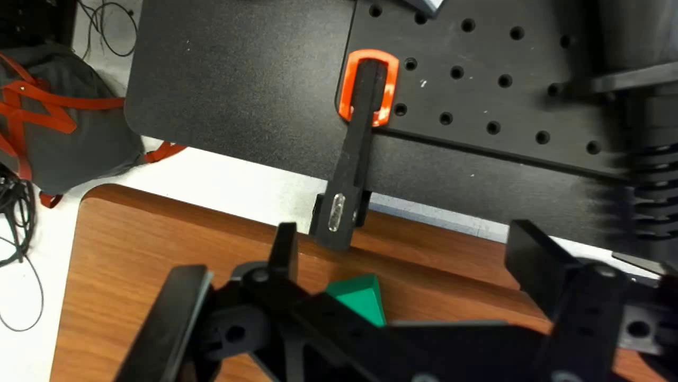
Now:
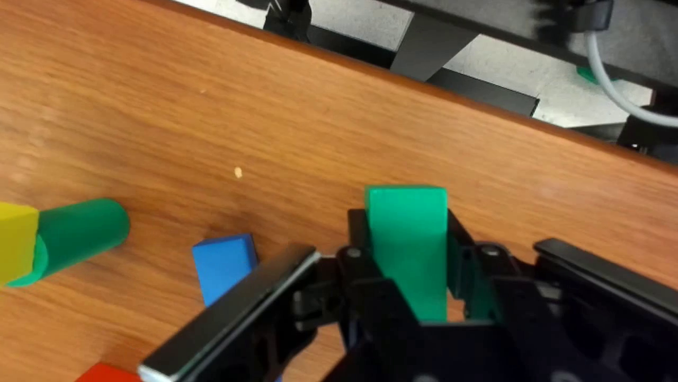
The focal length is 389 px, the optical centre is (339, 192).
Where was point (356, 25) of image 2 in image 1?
hidden
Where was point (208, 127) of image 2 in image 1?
hidden
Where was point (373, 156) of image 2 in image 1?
hidden
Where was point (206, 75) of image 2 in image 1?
hidden
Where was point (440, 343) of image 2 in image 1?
on the gripper
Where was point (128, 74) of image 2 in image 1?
hidden
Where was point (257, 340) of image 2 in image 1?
on the gripper
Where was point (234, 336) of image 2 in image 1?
on the gripper
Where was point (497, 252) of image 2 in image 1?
on the gripper
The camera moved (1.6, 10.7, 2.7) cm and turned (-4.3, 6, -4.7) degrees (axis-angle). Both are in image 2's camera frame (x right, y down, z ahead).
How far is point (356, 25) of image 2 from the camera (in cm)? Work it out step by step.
Match in image 1: hidden, so can't triangulate
Estimated depth ≈ 96.1 cm
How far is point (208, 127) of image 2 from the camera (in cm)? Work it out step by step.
Match in image 1: hidden, so can't triangulate
Estimated depth ≈ 21.5 cm
